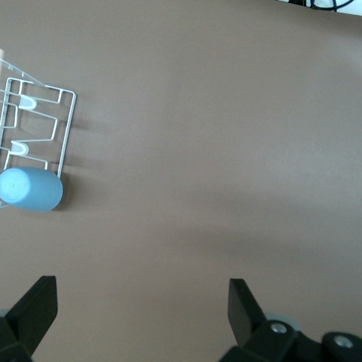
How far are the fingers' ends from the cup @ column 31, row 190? about 33.3 centimeters
